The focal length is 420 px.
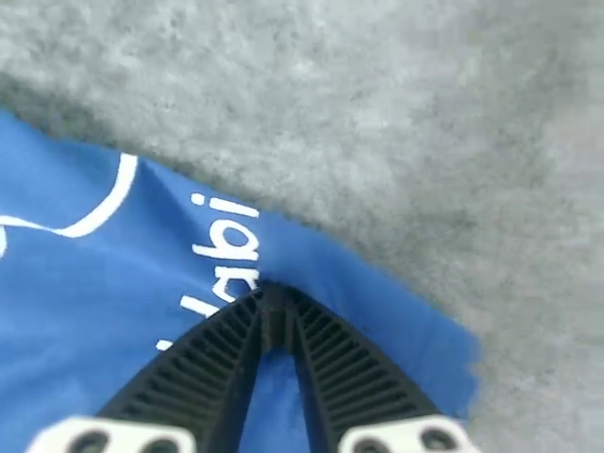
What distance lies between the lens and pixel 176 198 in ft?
0.37

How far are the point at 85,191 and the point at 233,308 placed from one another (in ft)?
0.15

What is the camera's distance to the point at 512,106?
12.5cm

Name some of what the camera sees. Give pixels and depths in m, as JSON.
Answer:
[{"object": "white lettering", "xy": [223, 256], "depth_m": 0.119}]

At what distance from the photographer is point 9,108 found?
0.11 metres

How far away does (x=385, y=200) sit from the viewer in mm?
127

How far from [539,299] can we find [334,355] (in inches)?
3.22

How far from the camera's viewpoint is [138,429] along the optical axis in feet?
0.24

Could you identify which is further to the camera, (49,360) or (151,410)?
(49,360)

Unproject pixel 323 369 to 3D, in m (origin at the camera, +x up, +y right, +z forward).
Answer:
(-0.032, 0.003, 0.097)

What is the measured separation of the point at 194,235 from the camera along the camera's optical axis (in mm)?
116

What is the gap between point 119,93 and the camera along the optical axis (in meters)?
0.11

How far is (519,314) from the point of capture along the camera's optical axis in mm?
142

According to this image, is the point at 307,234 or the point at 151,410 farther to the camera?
the point at 307,234

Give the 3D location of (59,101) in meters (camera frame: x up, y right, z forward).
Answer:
(0.032, -0.064, 0.109)

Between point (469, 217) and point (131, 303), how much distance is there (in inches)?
4.03

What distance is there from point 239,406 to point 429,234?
0.07 meters
